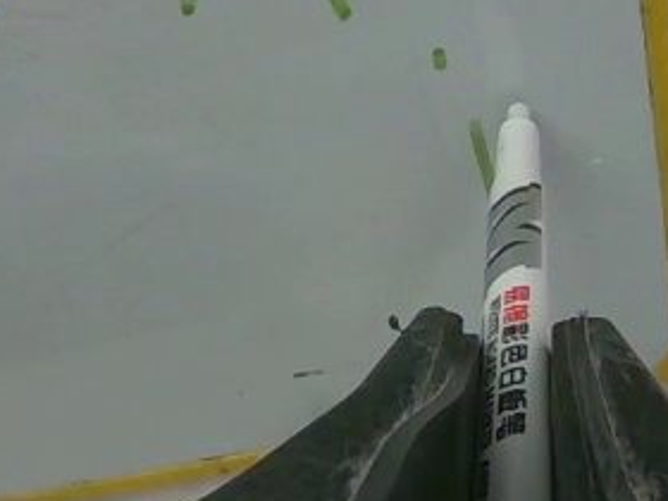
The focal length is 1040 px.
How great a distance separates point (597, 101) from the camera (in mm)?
203

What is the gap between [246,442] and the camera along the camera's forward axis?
0.910 feet

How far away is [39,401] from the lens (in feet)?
0.888

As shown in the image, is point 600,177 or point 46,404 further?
point 46,404

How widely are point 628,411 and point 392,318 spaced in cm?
15.0

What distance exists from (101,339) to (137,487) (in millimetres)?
55

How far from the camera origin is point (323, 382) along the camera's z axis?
0.262 meters

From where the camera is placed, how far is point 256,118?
8.39 inches

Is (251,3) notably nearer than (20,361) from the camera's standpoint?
Yes

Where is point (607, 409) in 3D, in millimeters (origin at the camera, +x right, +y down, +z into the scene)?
(26, 15, 98)

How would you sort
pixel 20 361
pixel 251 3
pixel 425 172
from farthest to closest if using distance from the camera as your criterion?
1. pixel 20 361
2. pixel 425 172
3. pixel 251 3

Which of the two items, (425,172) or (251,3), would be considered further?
(425,172)

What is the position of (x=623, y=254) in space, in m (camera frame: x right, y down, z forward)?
(0.066, 0.001, 0.229)

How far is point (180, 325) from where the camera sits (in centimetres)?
25.2

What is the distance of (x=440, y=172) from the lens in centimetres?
21.8

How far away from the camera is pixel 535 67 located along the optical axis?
200 mm

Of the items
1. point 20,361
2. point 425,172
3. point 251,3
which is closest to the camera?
point 251,3

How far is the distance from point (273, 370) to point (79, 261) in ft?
0.171

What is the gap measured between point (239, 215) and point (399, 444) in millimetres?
143

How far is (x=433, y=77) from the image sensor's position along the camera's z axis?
20.3 centimetres

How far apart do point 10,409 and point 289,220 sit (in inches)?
3.64

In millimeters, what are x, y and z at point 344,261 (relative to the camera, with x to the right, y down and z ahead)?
(3, 2, 236)

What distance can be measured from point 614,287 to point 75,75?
4.88 inches
